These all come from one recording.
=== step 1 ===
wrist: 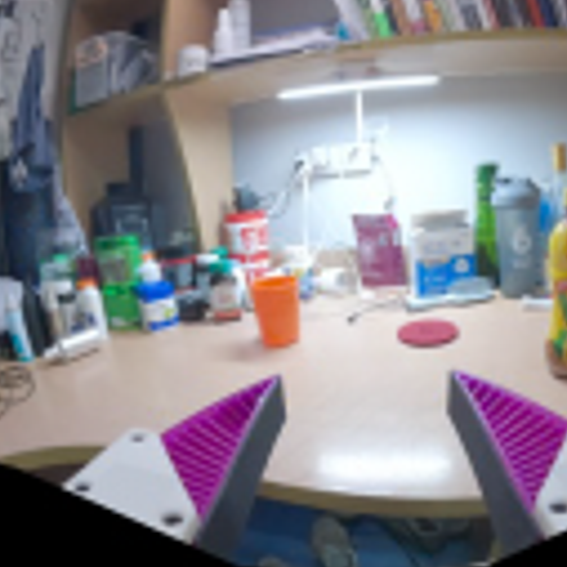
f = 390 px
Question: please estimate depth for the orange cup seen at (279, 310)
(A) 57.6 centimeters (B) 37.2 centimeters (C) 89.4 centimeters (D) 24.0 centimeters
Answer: A

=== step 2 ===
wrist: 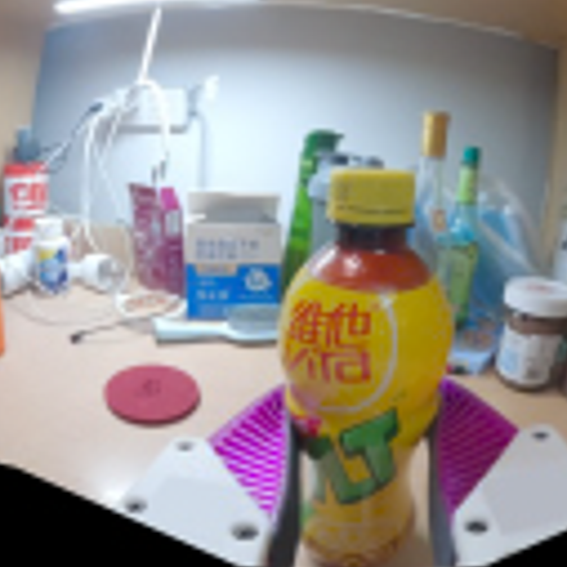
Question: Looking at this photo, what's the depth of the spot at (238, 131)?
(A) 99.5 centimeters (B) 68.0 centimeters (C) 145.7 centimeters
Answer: B

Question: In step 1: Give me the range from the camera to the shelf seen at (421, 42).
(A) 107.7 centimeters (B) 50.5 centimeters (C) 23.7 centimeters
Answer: B

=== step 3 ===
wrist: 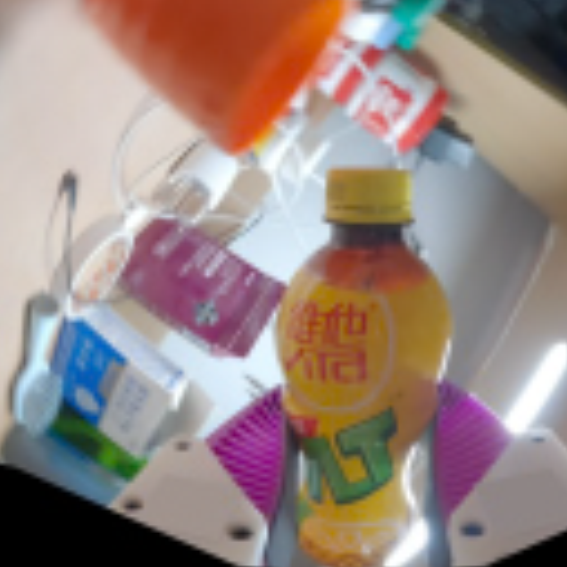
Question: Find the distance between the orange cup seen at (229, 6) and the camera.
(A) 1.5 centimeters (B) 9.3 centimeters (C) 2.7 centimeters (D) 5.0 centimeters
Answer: B

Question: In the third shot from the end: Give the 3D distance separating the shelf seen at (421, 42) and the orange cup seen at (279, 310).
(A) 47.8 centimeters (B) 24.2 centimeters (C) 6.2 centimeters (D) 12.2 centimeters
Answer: A

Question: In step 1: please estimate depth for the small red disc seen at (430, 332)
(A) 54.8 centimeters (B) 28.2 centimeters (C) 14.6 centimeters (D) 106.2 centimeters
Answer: A

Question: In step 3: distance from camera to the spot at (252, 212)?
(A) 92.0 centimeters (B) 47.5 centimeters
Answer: B

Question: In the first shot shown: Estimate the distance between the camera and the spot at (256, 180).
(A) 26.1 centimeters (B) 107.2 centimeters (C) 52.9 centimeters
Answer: B

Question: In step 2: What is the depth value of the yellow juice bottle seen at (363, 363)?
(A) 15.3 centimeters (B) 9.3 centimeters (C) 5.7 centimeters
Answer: B

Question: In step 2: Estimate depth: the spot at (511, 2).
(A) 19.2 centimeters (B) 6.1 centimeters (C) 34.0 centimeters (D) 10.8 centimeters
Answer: C

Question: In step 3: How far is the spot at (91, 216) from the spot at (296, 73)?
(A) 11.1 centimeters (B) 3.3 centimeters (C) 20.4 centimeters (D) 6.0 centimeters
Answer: C

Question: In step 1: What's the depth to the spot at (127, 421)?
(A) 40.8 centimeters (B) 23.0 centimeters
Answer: A

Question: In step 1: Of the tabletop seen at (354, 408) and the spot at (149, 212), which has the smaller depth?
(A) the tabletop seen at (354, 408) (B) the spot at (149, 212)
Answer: A

